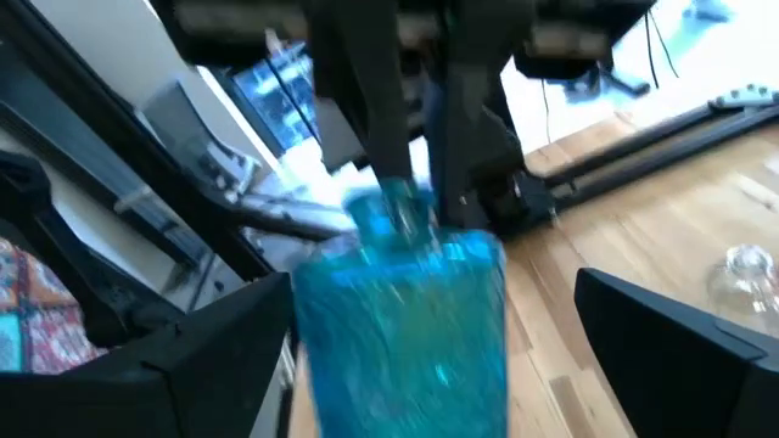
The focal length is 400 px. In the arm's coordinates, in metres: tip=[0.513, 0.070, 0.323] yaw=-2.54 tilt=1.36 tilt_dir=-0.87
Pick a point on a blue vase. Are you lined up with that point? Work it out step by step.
Blue vase: pixel (398, 285)
Where the gripper would land if lowered straight down: (435, 284)
Offset right in the picture ≈ -0.007 m
Offset up in the picture ≈ -0.006 m
Picture right, in the arm's axes = (cos(yaw), sin(yaw)) = (cos(-2.54), sin(-2.54)) = (-0.824, -0.566)
Picture up, in the arm's axes = (-sin(yaw), cos(yaw)) = (0.566, -0.824)
Move = offset right · picture right + offset up · picture up = -0.007 · (-0.824, -0.566) + (-0.006) · (0.566, -0.824) = (0.002, 0.009) m
New position = tip + move = (0.513, 0.070) + (0.002, 0.009) = (0.515, 0.079) m
Length of the move = √(0.002² + 0.009²) = 0.009 m
Lined up (within 0.02 m)? 0.009 < 0.02, so yes
